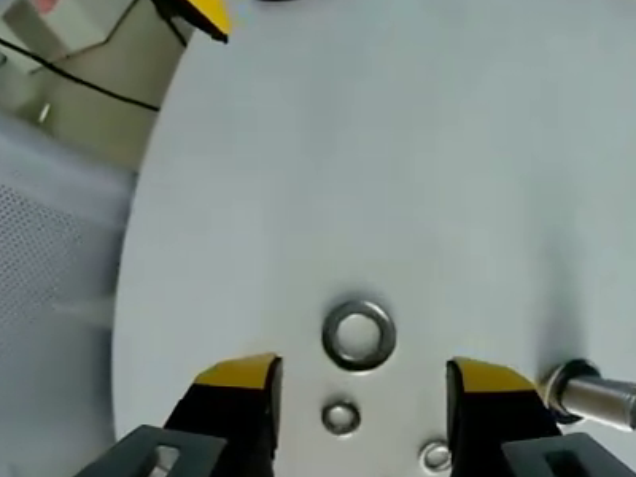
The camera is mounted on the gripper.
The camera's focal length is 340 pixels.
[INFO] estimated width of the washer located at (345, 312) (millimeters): 34
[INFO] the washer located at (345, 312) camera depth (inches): 6
